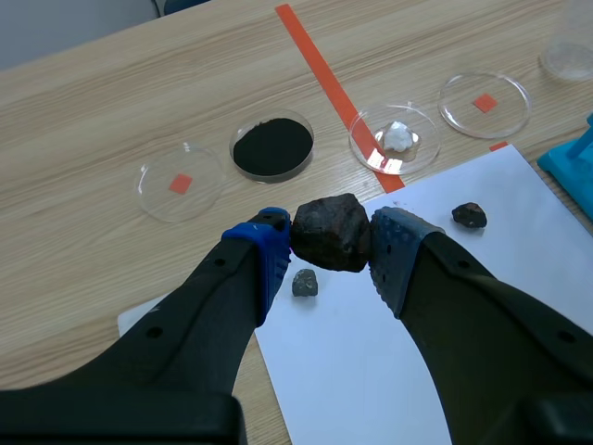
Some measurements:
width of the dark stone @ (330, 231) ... 32 mm
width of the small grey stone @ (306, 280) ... 19 mm
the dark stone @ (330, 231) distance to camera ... 138 mm
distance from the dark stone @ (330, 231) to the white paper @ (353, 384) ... 183 mm
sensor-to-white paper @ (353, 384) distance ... 275 mm
